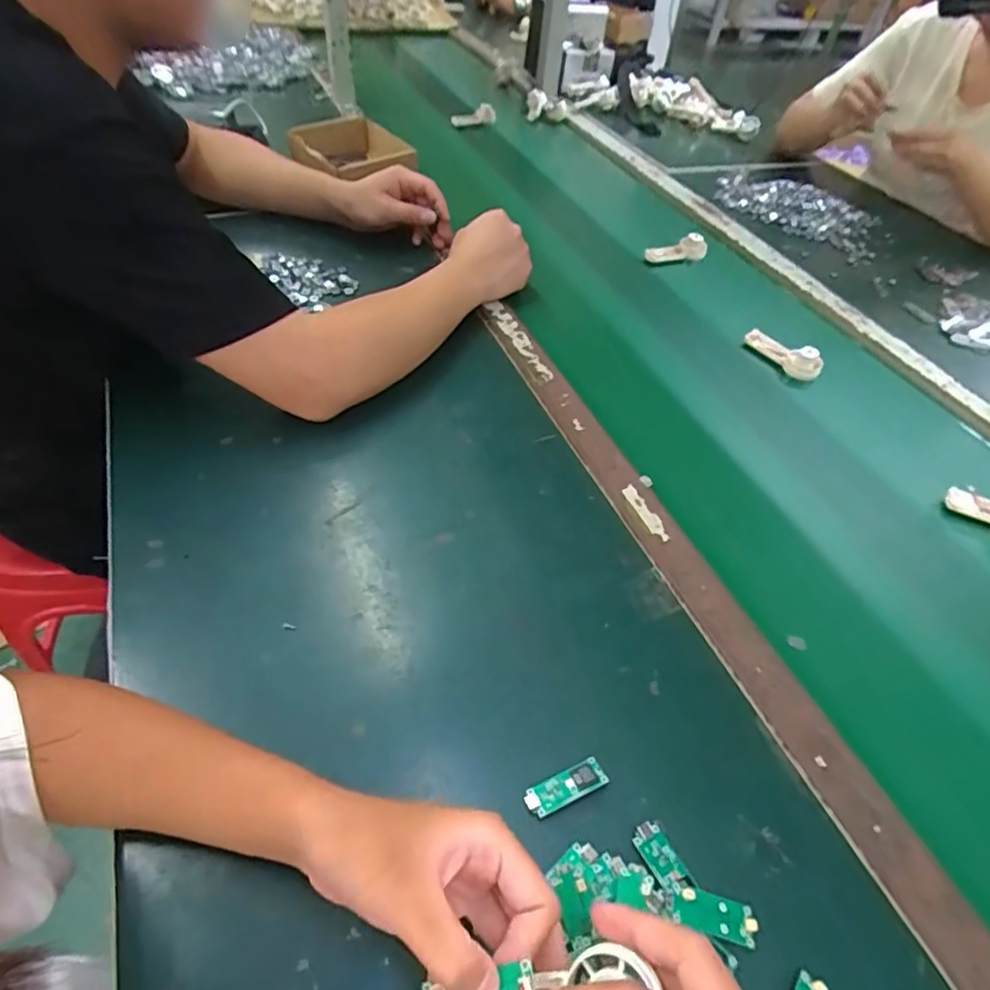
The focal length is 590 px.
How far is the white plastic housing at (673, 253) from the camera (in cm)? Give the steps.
Edges: (646, 262), (705, 240)
Actual size ≈ 9.0 cm
Size in the image = √((705 − 646)² + (262 − 240)²) = 63 px
Depth = focal length × actual size ÷ size in the image = 590 × 9.0 ÷ 63 = 84.3 cm
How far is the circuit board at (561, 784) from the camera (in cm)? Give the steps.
Edges: (527, 809), (602, 768)
Actual size ≈ 5.3 cm
Size in the image = √((602 − 527)² + (809 − 768)²) = 85 px
Depth = focal length × actual size ÷ size in the image = 590 × 5.3 ÷ 85 = 36.8 cm
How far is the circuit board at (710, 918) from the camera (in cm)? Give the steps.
Edges: (672, 901), (758, 932)
Actual size ≈ 5.0 cm
Size in the image = √((758 − 672)² + (932 − 901)²) = 91 px
Depth = focal length × actual size ÷ size in the image = 590 × 5.0 ÷ 91 = 32.4 cm
